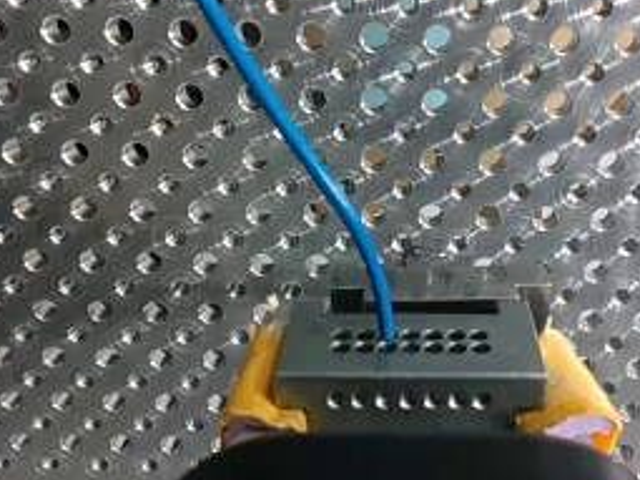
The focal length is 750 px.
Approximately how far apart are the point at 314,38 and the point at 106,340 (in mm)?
138

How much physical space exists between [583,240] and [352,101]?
9.4 centimetres

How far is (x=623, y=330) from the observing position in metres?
0.271

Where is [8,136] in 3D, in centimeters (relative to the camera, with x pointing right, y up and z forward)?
(-10.3, 3.4, 26.6)

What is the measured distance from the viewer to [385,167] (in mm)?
256

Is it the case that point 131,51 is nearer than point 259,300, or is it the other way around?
point 131,51

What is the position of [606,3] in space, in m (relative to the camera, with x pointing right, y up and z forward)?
(0.089, 0.074, 0.229)

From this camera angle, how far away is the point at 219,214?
26.9 centimetres

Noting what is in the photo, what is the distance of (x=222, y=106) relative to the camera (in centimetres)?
25.4

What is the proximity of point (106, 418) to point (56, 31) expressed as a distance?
0.148 m

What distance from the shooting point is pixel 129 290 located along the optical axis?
28.6 centimetres

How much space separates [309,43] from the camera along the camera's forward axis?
0.244 meters

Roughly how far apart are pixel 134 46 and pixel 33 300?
0.340 feet

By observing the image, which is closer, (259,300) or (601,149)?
(601,149)

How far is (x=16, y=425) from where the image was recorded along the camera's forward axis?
12.37 inches

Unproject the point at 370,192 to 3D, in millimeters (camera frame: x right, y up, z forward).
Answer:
(17, 16, 260)

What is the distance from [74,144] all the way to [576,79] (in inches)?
6.66

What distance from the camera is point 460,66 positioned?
24.2cm

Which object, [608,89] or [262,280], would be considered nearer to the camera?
[608,89]

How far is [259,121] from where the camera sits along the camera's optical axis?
25.5 cm

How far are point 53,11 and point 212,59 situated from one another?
0.050m
